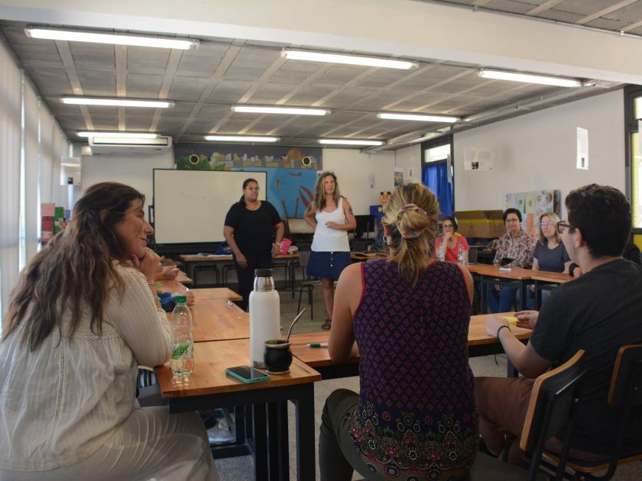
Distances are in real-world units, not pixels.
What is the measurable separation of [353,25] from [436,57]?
2.97 ft

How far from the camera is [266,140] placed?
11759mm

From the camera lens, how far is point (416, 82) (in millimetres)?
7447

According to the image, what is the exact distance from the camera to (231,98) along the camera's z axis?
8.30 metres

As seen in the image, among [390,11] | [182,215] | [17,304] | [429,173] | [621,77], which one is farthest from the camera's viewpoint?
[429,173]

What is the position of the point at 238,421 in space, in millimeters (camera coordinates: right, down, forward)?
(-424, 937, 2890)

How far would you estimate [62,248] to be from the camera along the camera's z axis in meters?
1.60

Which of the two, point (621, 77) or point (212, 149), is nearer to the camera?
point (621, 77)

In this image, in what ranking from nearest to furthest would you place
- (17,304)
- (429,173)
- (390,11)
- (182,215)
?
1. (17,304)
2. (390,11)
3. (182,215)
4. (429,173)

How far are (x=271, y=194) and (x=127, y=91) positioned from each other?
505 cm

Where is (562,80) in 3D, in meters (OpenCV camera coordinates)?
(3.06, -2.03, 7.08)

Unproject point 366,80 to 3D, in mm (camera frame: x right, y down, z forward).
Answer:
(599, -2107, 7355)

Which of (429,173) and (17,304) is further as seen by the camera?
(429,173)

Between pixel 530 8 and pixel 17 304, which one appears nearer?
pixel 17 304

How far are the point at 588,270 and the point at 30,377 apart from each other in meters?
1.66

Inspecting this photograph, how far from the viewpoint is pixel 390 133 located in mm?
11583

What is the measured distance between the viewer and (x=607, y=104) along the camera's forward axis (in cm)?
767

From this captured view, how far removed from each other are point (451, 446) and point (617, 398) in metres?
0.52

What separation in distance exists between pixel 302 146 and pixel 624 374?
1167cm

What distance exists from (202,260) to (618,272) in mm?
7195

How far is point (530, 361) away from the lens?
1.75 m

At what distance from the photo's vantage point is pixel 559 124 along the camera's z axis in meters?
8.50

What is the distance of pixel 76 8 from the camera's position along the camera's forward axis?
393cm
